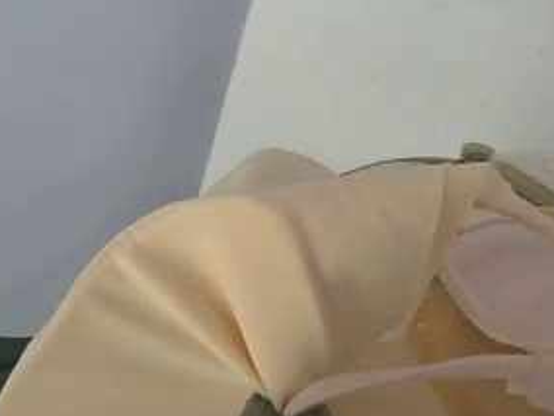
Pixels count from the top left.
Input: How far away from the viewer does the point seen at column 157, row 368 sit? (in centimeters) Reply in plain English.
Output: The z-distance from the camera to the point seen at column 157, row 368 is 14.2 centimeters.
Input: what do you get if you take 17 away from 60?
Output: 43
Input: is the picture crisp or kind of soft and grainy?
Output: kind of soft and grainy
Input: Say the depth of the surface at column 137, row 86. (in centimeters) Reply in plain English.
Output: In this image, the depth of the surface at column 137, row 86 is roughly 67.7 centimeters.
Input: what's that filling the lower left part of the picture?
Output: it's a piece of smooth, peach-coloured cloth.
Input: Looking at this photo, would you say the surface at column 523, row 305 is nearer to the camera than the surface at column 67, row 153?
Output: yes
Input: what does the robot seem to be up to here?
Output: handling some soft fabric
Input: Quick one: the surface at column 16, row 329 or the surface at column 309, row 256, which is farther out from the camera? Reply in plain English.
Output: Of the surface at column 309, row 256 and the surface at column 16, row 329, the one sitting further away is the surface at column 16, row 329.
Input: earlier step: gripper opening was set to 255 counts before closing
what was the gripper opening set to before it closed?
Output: 255 counts
